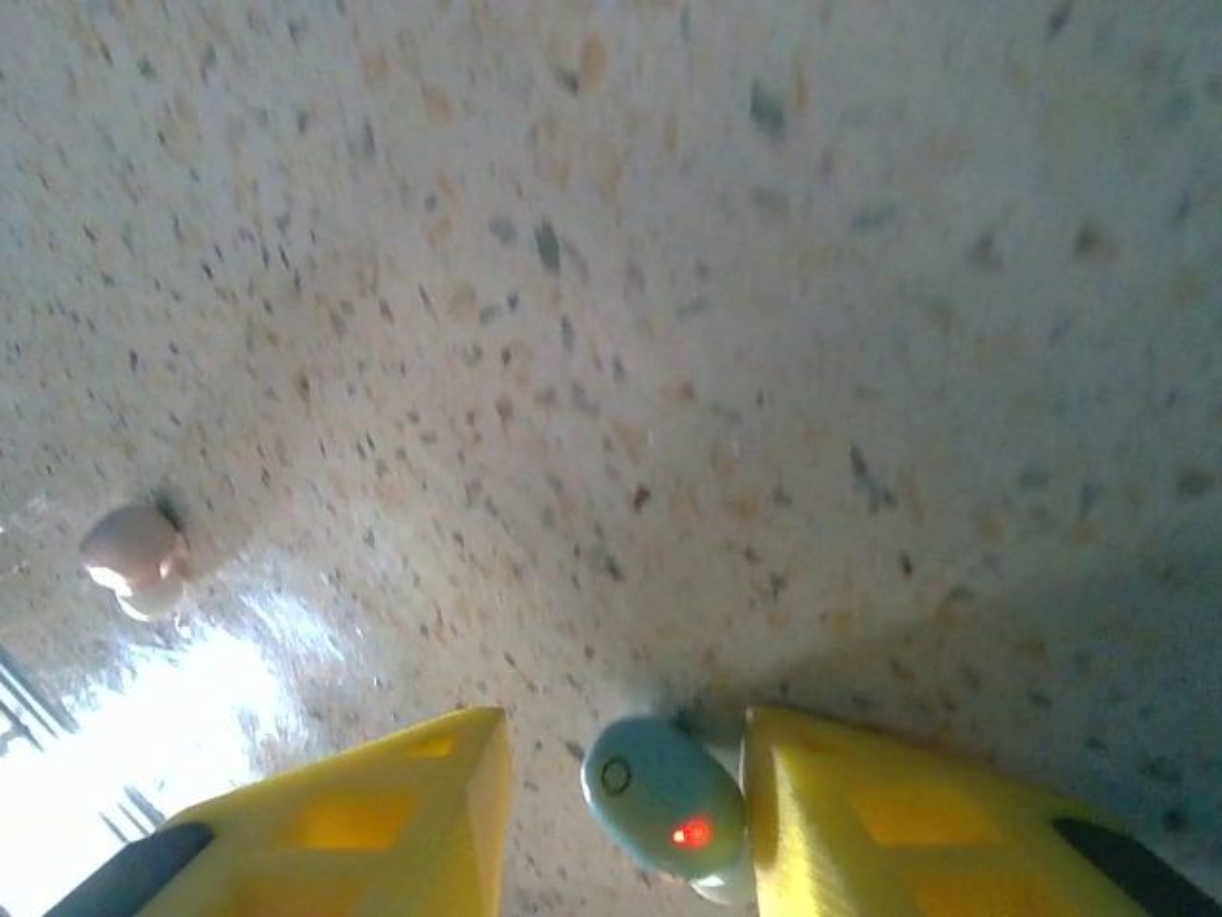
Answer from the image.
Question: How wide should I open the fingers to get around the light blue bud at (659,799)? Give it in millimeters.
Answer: 16 mm.

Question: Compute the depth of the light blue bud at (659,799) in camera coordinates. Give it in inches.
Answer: 3 in.

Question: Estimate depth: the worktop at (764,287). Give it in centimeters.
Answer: 7 cm.

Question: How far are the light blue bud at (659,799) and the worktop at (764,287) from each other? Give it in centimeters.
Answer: 6 cm.

